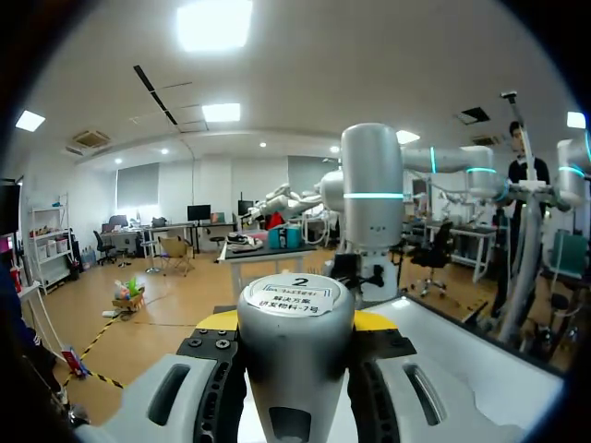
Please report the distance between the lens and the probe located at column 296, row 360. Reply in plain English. The probe located at column 296, row 360 appears at a camera distance of 0.06 meters.
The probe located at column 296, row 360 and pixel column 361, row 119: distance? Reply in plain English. The 3D distance between the probe located at column 296, row 360 and pixel column 361, row 119 comes to 3.75 meters.
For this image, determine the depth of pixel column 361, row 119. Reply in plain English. In this image, the depth of pixel column 361, row 119 is roughly 3.02 meters.
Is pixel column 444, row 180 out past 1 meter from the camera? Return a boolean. True
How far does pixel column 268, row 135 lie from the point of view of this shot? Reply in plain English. Pixel column 268, row 135 appears at a camera distance of 3.54 meters.
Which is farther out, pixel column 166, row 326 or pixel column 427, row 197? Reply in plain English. Comparing how far pixel column 166, row 326 and pixel column 427, row 197 are from the camera, the farther is pixel column 427, row 197.
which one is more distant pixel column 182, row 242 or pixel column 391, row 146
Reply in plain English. Of the pair pixel column 182, row 242 and pixel column 391, row 146, the one farther out is pixel column 182, row 242.
